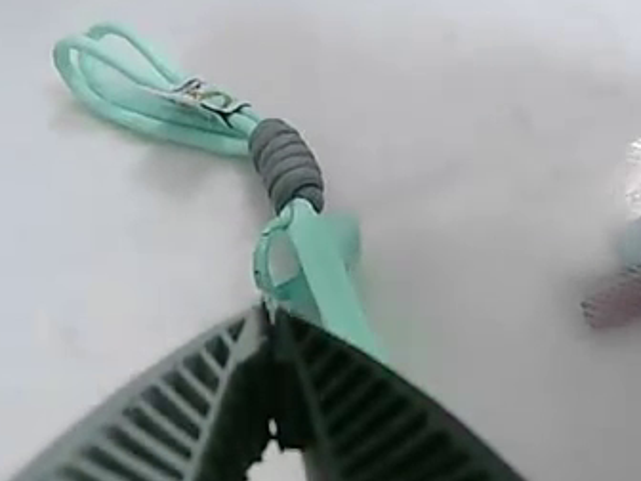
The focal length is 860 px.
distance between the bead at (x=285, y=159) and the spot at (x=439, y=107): 2.2 inches
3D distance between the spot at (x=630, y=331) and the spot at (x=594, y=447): 1.3 inches
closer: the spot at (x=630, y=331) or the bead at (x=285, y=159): the spot at (x=630, y=331)
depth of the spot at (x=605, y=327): 8.9 inches
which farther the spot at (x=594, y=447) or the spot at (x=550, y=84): the spot at (x=550, y=84)
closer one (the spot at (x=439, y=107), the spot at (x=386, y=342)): the spot at (x=386, y=342)
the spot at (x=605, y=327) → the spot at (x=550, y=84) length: 3.5 inches
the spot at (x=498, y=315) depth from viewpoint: 9.3 inches
